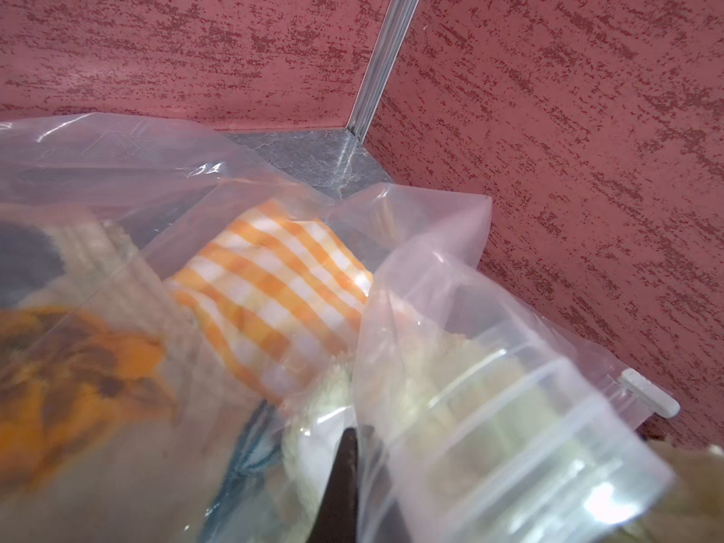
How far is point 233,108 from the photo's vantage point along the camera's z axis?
1.550ft

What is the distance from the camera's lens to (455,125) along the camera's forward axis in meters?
0.539

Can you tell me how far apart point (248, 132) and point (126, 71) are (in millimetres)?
179

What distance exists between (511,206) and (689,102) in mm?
220

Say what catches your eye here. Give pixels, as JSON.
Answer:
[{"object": "white slider clip", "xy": [650, 392]}, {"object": "film", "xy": [421, 329]}]

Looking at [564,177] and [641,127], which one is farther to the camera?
[564,177]

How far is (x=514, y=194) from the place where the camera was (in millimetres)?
505

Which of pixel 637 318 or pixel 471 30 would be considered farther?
pixel 471 30

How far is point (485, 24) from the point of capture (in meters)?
0.462

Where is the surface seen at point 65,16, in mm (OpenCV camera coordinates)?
(-295, -237, 297)

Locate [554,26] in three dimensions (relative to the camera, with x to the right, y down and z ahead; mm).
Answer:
(259, -307, 407)

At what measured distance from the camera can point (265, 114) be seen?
51.6 cm

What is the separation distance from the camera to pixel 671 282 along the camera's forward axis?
39.9 centimetres

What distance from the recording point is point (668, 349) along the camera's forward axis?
0.422 m

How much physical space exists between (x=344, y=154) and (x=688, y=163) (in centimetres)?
47.1

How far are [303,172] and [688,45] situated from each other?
48.1cm

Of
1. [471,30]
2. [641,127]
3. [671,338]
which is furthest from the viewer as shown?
[471,30]

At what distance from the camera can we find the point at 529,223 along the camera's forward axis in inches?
19.72
